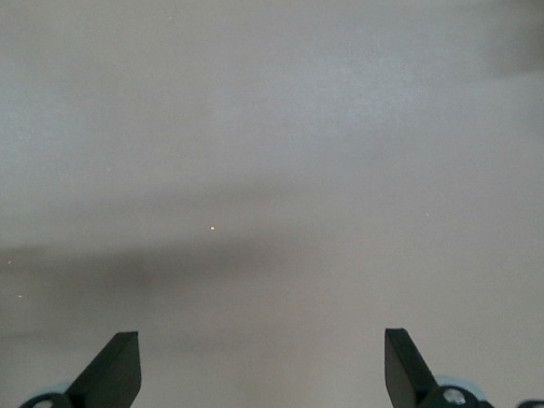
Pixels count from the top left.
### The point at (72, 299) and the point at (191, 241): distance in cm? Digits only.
20.7

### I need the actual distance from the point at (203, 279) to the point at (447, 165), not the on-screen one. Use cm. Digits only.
39.2

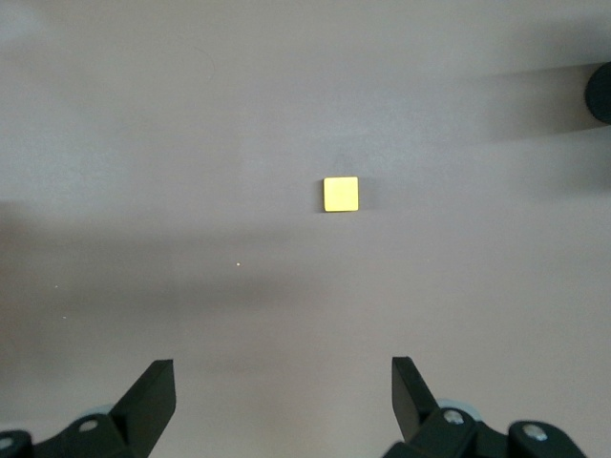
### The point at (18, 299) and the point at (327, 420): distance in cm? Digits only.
57.2

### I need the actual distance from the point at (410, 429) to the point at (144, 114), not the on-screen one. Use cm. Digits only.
59.5

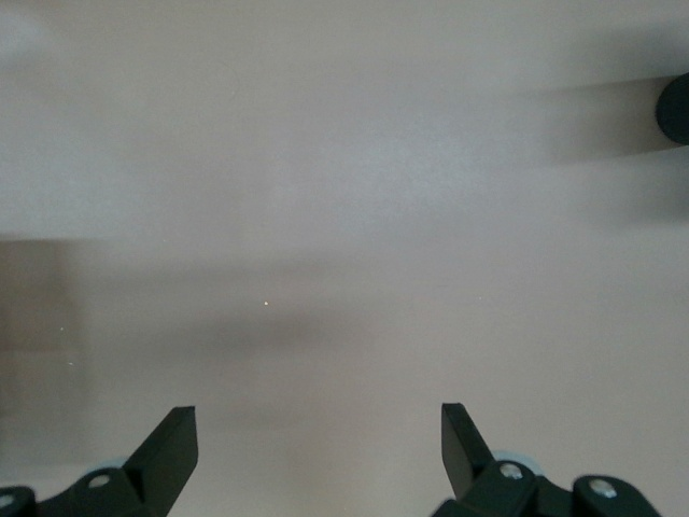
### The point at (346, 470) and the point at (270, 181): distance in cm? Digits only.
45.2

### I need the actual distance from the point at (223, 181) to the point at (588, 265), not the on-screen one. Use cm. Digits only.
53.3

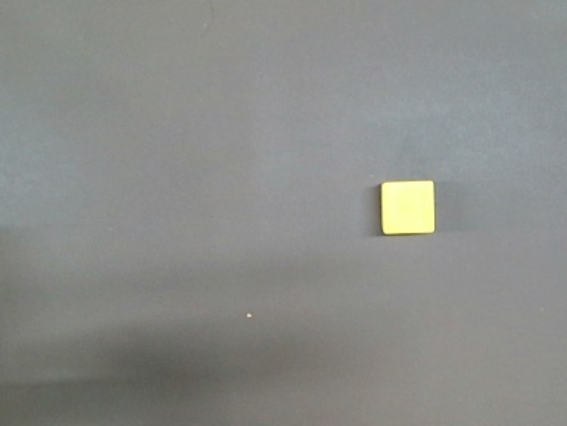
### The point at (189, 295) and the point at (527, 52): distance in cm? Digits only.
42.8

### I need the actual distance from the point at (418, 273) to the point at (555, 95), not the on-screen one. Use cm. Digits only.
22.7

